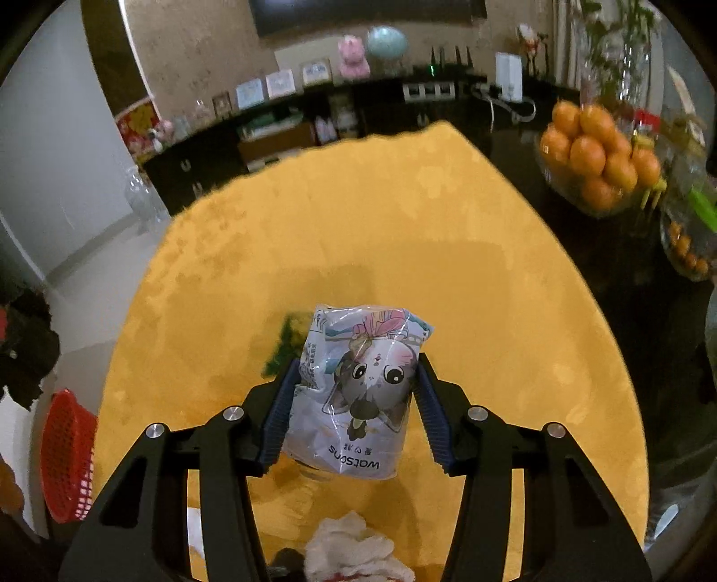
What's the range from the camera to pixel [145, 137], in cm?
Roughly 115.1 centimetres from the viewpoint.

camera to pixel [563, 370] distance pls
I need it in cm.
Somewhere near 15.3 centimetres.

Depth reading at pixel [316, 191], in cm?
Somewhere near 36.5 centimetres.

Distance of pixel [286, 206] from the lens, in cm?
35.4 centimetres or so.

